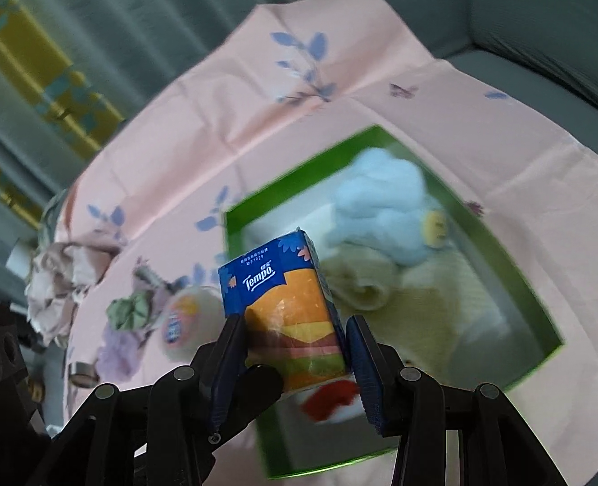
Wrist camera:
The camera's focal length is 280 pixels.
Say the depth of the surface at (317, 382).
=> 105 mm or so.
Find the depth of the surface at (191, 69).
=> The surface at (191, 69) sits about 499 mm away.
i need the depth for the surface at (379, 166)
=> Roughly 216 mm from the viewpoint.
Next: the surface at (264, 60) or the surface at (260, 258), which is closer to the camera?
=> The surface at (260, 258) is in front.
